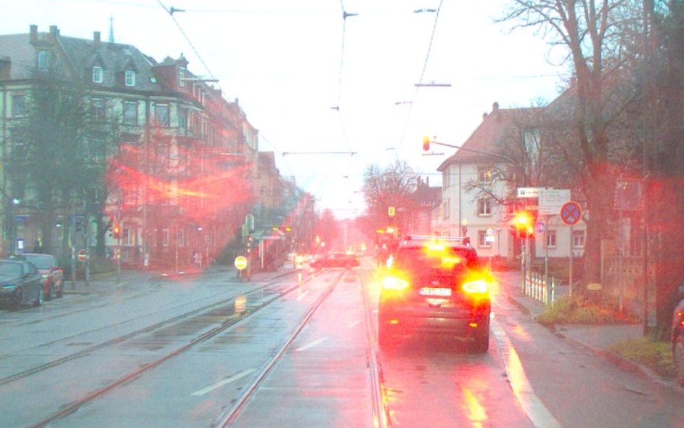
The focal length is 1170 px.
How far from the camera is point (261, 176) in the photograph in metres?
61.2

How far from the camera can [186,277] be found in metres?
60.9

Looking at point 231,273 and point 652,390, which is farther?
point 231,273

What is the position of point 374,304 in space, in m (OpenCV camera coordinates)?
(0.53, 1.40, 18.91)

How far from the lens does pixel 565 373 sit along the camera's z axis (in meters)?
16.0

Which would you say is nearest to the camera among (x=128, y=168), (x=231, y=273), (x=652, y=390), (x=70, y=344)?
(x=652, y=390)

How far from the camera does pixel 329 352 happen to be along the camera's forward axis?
59.9 ft

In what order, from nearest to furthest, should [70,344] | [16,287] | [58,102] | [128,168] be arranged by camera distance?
[70,344]
[16,287]
[58,102]
[128,168]

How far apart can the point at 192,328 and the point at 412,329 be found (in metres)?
43.1

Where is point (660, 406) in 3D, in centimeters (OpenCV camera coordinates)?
(354, 204, 1282)

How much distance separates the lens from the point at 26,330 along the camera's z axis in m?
24.6

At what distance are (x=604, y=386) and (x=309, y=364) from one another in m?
4.16

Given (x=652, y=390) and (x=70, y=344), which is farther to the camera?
(x=70, y=344)

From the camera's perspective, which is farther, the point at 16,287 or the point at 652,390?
the point at 16,287

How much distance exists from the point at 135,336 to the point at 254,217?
47.2 metres

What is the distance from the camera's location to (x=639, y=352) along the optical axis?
1820 centimetres

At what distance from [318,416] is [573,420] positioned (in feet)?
8.13

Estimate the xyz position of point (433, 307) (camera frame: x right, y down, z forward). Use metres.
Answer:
(1.46, 1.43, 18.67)

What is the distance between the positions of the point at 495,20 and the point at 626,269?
12.2 m

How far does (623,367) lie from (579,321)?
9.27 meters

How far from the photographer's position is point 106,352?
1864 cm

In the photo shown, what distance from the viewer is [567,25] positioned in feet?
92.3

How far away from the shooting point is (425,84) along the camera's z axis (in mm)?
52393
